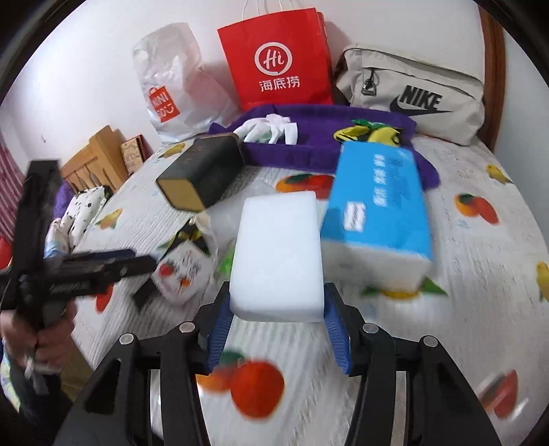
Prompt: Which way, left or right in the image, would the grey Nike pouch at pixel [405, 92] be shoved if the white sponge block at pixel [277, 282] were pushed straight into it?
Response: right

Prompt: Which direction, right or left, would the blue tissue pack at pixel [374, 233] need to go to end up on the other side of the white sponge block at pixel [277, 282] as seen by the camera?
Response: left

Prompt: In standard image coordinates, is the x value of the blue tissue pack at pixel [374, 233] less than half the image width?
Response: no

Prompt: If the grey Nike pouch at pixel [405, 92] and the blue tissue pack at pixel [374, 233] swapped places, would the grey Nike pouch at pixel [405, 92] look bigger to the camera afterward?
Response: yes

